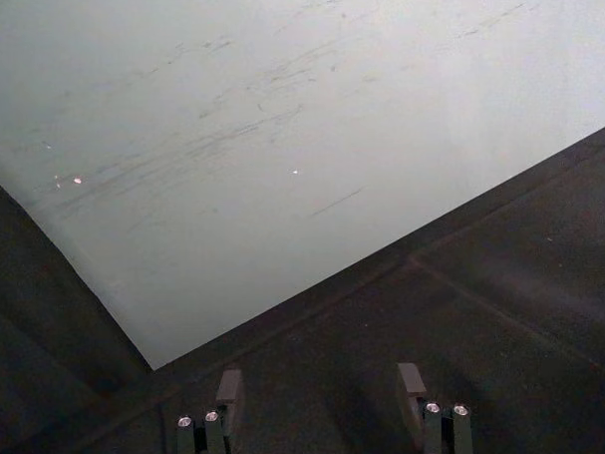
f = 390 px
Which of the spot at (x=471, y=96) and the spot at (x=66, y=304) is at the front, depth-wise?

the spot at (x=66, y=304)

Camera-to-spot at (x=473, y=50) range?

~75.6 cm

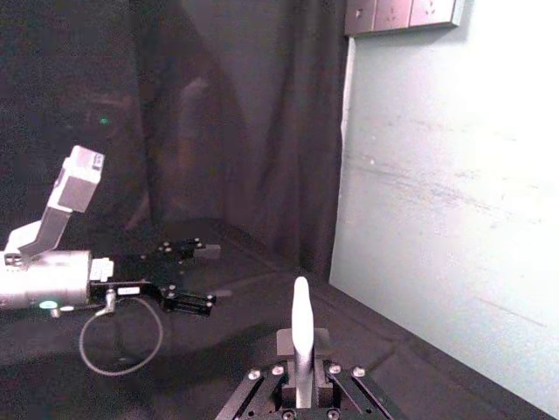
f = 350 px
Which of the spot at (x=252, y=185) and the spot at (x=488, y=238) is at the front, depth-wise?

the spot at (x=488, y=238)

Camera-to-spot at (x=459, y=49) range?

~67.3 cm

